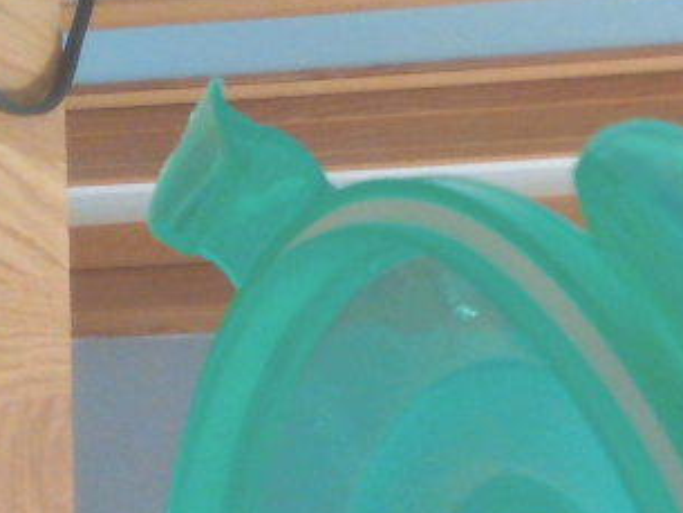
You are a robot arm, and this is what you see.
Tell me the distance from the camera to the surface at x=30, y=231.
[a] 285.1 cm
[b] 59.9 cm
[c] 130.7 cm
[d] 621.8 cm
b
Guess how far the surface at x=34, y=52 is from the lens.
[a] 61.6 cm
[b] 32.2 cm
a
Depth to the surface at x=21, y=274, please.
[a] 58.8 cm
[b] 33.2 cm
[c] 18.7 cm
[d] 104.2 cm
a
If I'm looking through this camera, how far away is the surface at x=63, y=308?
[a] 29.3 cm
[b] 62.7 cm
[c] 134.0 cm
b
